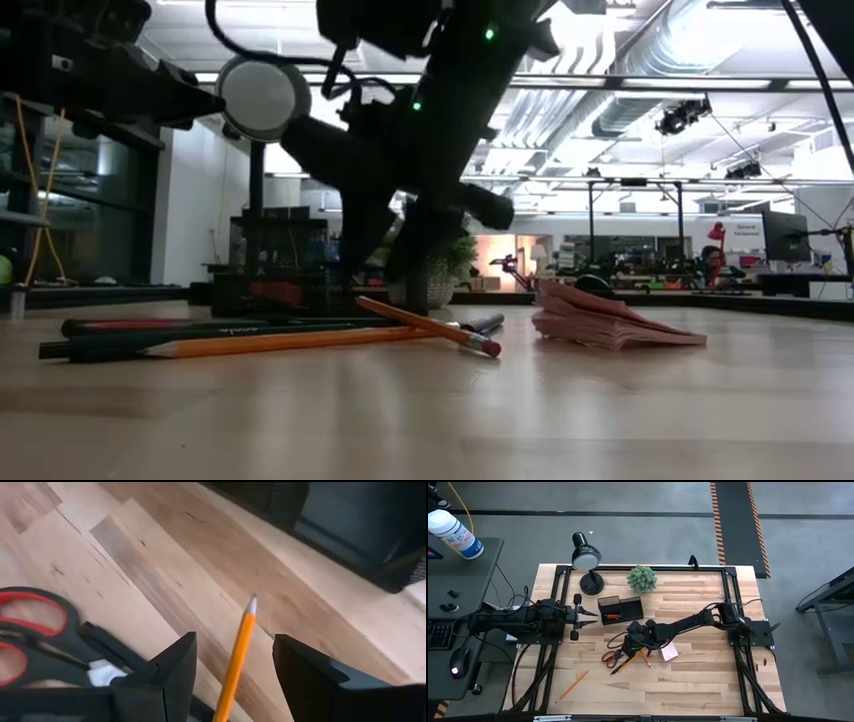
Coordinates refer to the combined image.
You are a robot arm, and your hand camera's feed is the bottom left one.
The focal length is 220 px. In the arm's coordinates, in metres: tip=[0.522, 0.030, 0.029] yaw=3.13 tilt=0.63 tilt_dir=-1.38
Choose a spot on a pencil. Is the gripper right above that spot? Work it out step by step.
Pencil: at (239, 656)
Where the gripper would land: (239, 642)
Gap right in the image ≈ 0.000 m
Gap up in the image ≈ -0.008 m
Image right, in the arm's axes = (cos(yaw), sin(yaw)) = (cos(3.13), sin(3.13)) = (-1.000, 0.012)
Image up, in the arm's axes = (-sin(yaw), cos(yaw)) = (-0.012, -1.000)
Move = gap right × image right + gap up × image up = 0.000 × (-1.000, 0.012) + (-0.008) × (-0.012, -1.000) = (0.000, 0.008) m
Goal = tip + move = (0.522, 0.030) + (0.000, 0.008) = (0.522, 0.038) m
Length of the move = √(0.000² + 0.008²) = 0.008 m
Lined up (within 0.02 m)? 0.008 < 0.02, so yes
